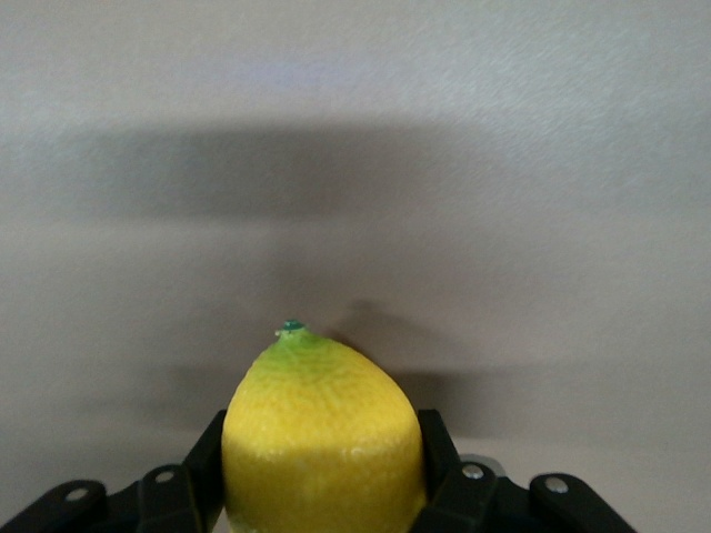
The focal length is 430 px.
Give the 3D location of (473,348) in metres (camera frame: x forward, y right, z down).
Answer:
(0.150, 0.040, 0.028)

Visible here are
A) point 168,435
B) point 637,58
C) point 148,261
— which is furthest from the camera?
point 168,435

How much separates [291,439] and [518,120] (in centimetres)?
11.2

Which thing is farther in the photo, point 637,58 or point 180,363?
point 180,363

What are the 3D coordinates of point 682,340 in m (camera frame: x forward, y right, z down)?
(0.143, 0.109, 0.024)

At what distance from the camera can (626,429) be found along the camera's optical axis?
15.4 cm

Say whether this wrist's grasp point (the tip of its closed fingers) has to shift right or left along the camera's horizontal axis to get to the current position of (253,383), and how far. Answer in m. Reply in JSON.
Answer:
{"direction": "left", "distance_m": 0.020}

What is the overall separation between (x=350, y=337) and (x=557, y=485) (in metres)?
0.078

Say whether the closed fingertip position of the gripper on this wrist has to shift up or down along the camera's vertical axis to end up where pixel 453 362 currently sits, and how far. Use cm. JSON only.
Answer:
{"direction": "up", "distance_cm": 2.6}

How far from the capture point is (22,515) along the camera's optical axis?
96 mm

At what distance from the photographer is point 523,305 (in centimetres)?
14.5

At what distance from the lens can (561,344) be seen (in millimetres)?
147

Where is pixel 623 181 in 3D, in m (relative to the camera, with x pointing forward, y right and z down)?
(0.131, 0.082, -0.027)

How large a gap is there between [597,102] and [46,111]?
17.2 centimetres

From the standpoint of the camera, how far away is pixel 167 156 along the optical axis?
13.9 centimetres

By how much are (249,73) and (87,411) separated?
5.68 inches

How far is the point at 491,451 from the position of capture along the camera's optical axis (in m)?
0.162

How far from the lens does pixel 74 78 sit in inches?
5.30

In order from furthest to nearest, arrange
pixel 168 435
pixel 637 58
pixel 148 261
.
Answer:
pixel 168 435
pixel 148 261
pixel 637 58

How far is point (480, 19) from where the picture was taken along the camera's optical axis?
12.2cm

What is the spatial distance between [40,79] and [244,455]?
0.435 ft

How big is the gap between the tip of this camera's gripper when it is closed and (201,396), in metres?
0.051

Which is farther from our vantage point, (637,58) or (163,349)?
(163,349)

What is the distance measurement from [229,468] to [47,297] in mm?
99

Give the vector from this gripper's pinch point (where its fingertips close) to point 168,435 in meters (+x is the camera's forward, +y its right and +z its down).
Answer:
(0.007, -0.065, 0.007)

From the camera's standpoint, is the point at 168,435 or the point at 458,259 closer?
the point at 458,259

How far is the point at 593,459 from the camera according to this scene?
0.159 meters
